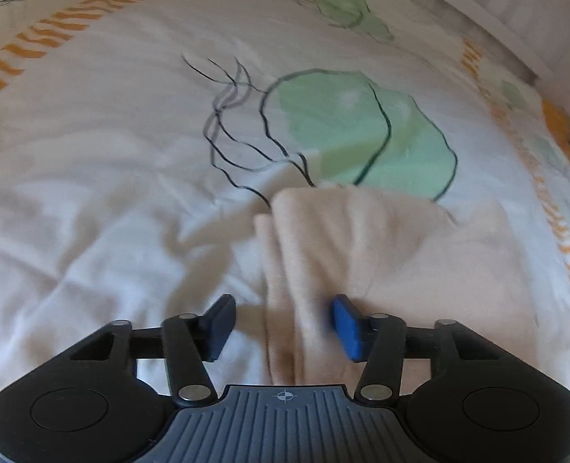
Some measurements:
Point (429, 166) and point (222, 339): distance, in m? 0.271 m.
From the camera, how far is point (237, 246), in m? 0.175 m.
Find the distance between point (429, 166) and the camera. In m, please. 0.291 m.
Give me the range from the camera to point (426, 158). In m, please. 0.297 m.
Could you work out the distance between point (465, 447) and point (237, 246), in m? 0.152 m.
Between point (222, 339) and point (465, 447), which is further from where the shot was taken? Point (222, 339).
